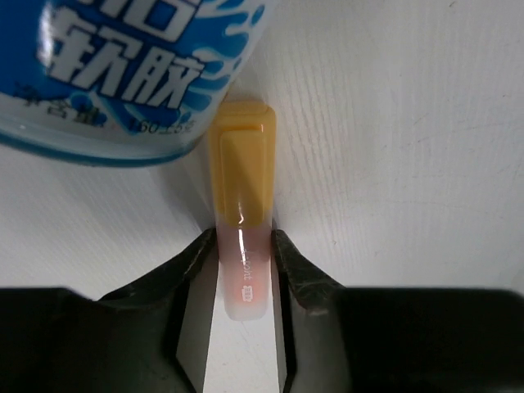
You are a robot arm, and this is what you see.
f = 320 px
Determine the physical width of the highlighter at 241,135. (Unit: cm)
2 centimetres.
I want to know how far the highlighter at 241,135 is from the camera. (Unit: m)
0.10 metres.
